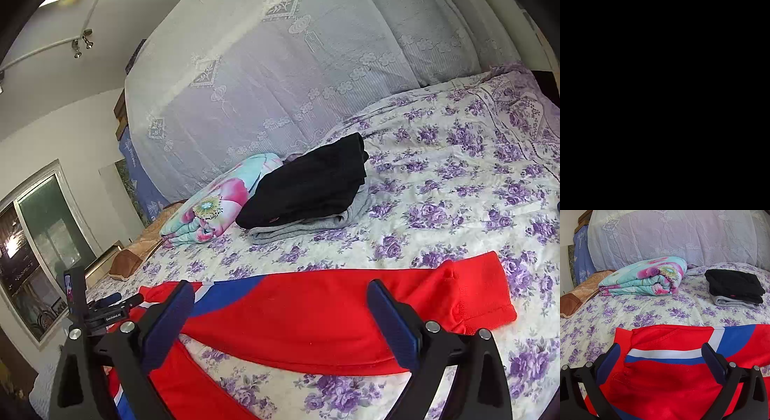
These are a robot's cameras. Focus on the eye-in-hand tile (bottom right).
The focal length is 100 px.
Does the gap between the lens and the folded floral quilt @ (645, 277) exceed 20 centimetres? Yep
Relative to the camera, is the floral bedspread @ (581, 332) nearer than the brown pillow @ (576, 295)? Yep
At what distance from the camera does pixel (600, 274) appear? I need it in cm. It's roughly 59.9 centimetres from the lens.
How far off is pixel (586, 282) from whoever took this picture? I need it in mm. I'd estimate 501 millimetres.
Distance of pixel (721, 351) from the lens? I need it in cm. Around 17.2 centimetres.
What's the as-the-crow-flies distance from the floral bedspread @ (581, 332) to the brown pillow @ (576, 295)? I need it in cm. I get 31.4 centimetres.
